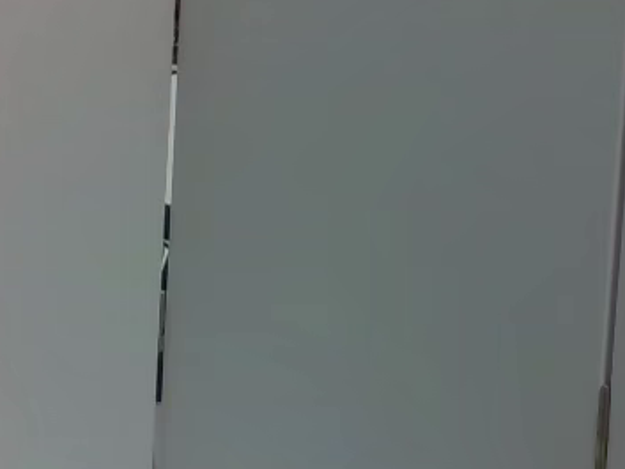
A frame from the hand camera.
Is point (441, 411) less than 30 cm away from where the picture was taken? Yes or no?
no

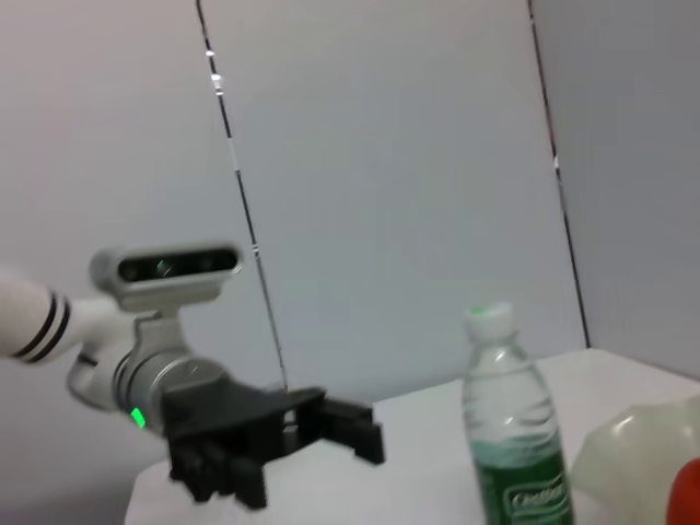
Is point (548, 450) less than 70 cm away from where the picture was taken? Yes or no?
yes

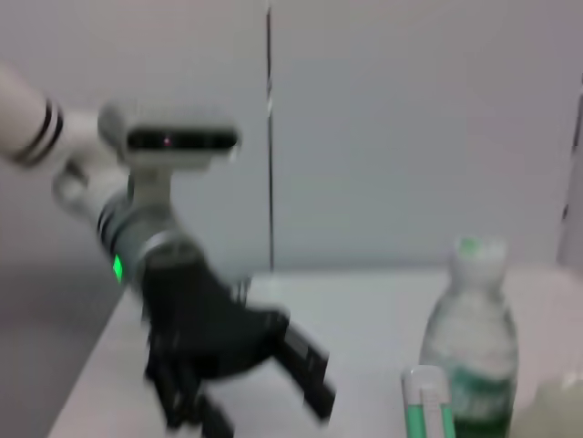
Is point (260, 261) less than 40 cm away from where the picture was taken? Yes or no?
no

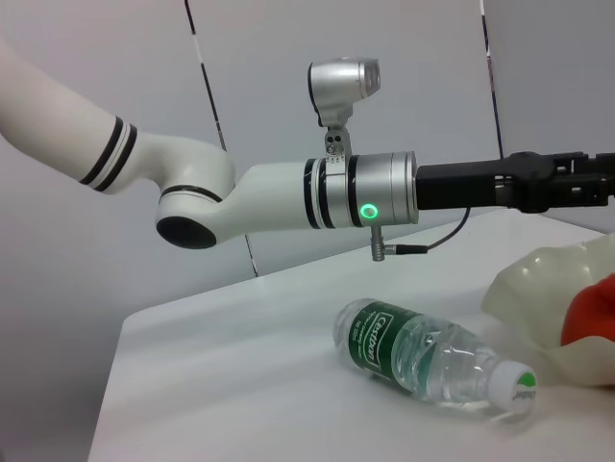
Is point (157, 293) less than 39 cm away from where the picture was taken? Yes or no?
no

